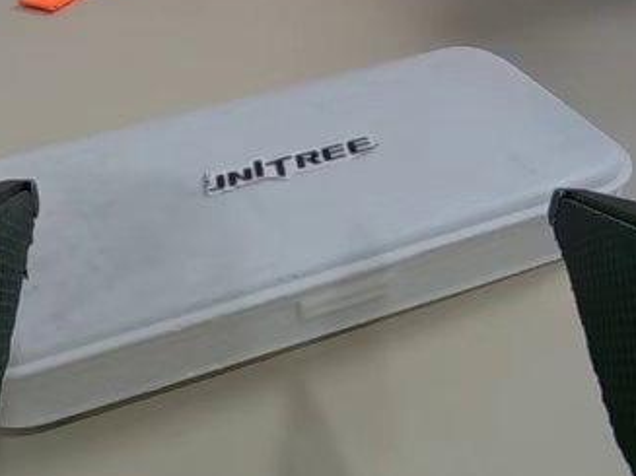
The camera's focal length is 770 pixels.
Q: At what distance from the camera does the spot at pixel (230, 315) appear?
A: I'd say 0.173 metres.
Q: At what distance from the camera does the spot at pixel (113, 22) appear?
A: I'd say 0.334 metres.
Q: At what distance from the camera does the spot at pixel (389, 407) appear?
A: I'd say 0.184 metres.
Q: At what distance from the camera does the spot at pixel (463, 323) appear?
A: I'd say 0.200 metres.
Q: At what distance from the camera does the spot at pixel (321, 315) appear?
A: I'd say 0.187 metres.
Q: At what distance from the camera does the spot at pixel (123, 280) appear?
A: I'd say 0.175 metres.
